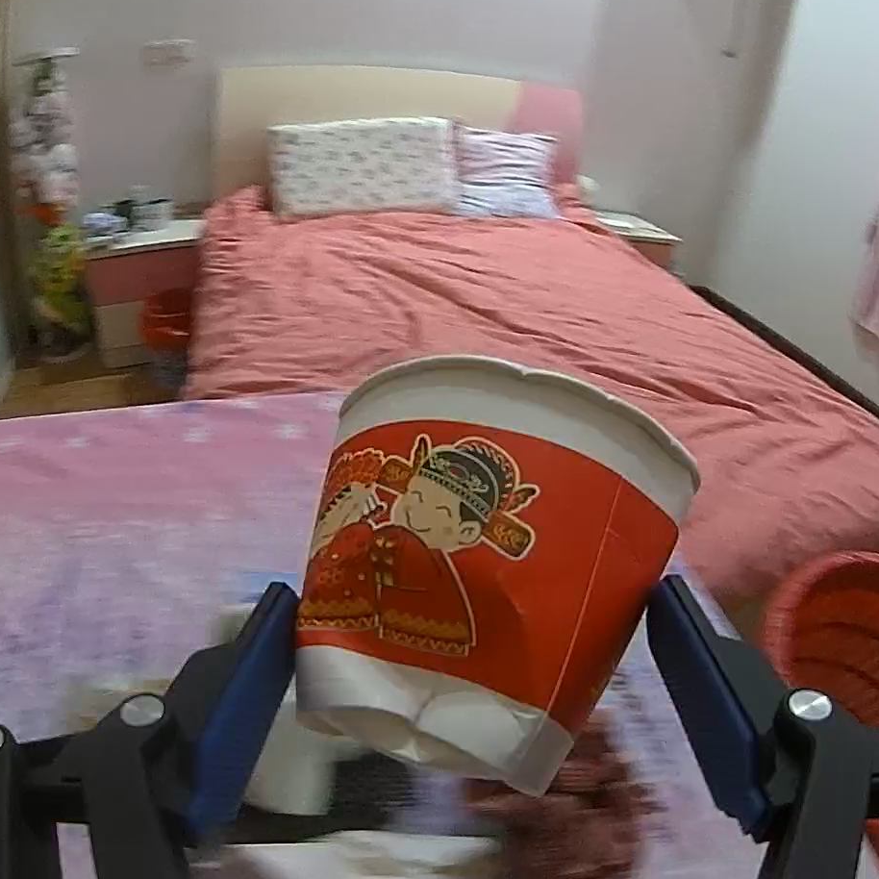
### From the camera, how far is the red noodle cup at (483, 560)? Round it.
approximately 10 centimeters

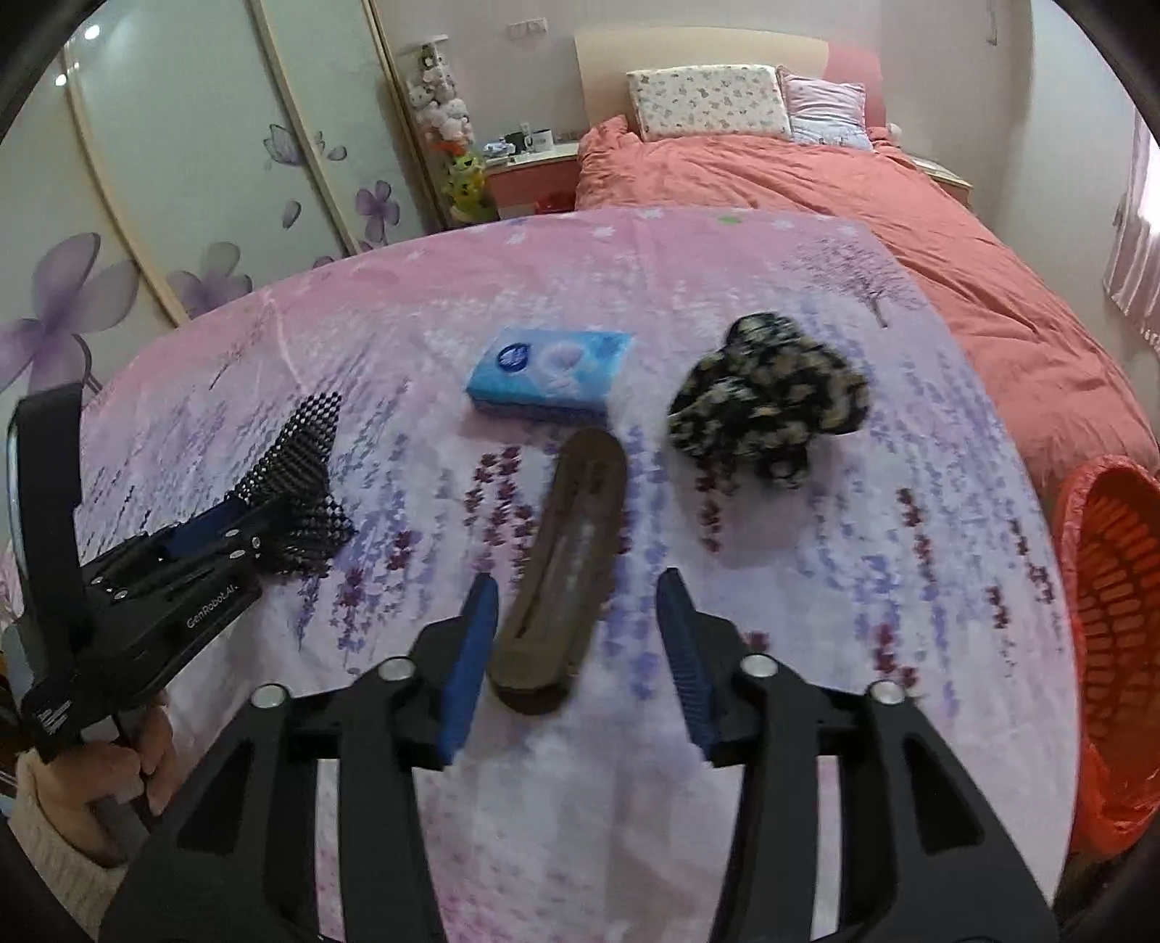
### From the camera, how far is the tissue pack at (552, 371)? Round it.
approximately 20 centimeters

